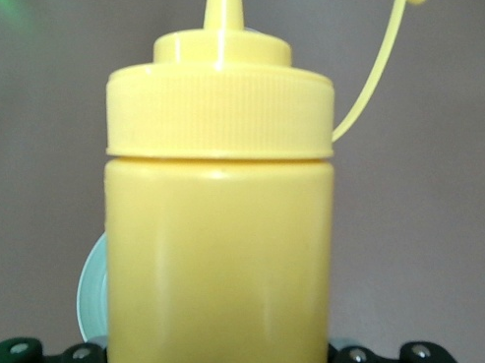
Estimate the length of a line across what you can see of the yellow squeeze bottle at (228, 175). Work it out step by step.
Real size: about 5.4 cm
Edge pixels: (105, 174), (331, 176)
Apparent size = sqrt((331 - 105)^2 + (176 - 174)^2) = 226 px
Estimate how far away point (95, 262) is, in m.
0.443
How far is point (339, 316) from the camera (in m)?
0.393
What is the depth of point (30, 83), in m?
0.635
